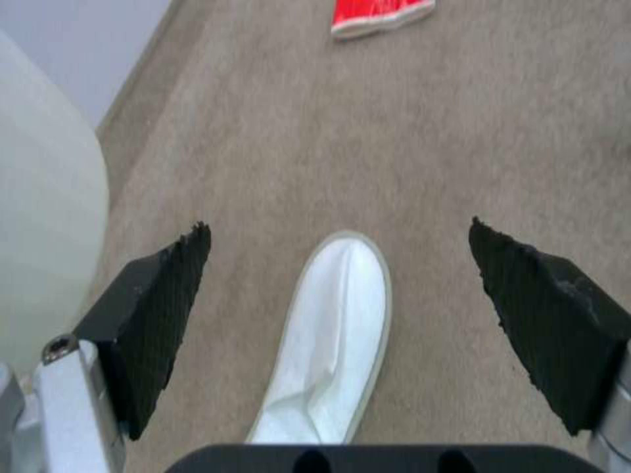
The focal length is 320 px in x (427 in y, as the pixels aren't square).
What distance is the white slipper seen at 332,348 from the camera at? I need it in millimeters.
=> 308
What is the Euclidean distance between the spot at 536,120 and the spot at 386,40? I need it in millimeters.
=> 241
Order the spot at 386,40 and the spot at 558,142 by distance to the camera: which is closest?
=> spot at 558,142
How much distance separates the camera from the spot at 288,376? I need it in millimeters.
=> 315
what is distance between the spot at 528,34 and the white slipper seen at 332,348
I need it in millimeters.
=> 409
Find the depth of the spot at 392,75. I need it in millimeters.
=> 474
